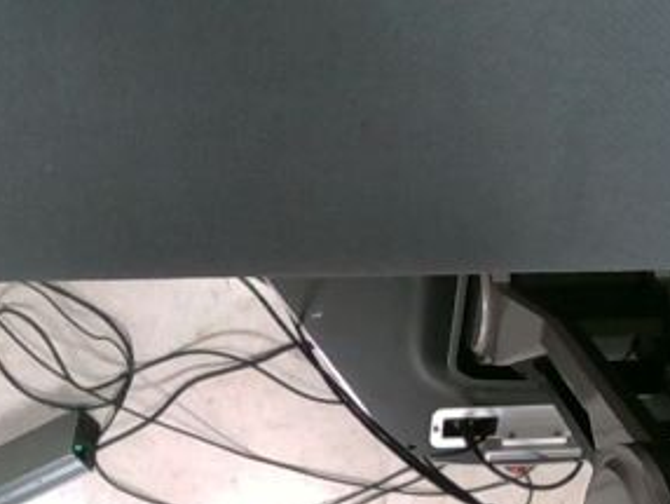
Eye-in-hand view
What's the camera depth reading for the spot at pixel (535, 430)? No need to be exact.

1.0 m

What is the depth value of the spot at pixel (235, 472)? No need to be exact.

1.5 m

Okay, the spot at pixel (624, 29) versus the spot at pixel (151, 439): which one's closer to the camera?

the spot at pixel (624, 29)

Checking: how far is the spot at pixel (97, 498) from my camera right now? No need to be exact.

1.5 m

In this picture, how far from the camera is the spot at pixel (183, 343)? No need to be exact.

1.3 m

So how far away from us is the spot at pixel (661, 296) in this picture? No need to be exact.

0.8 m

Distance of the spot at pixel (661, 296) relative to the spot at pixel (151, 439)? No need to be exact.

0.9 m

